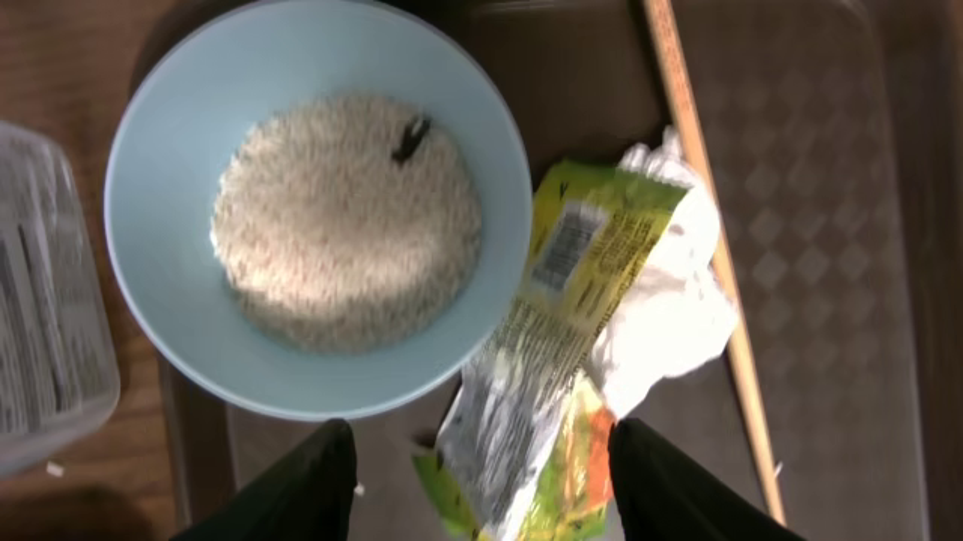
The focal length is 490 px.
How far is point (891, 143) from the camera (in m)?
0.19
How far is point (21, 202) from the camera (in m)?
0.15
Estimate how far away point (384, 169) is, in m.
0.17
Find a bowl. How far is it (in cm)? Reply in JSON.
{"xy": [292, 51], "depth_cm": 15.4}
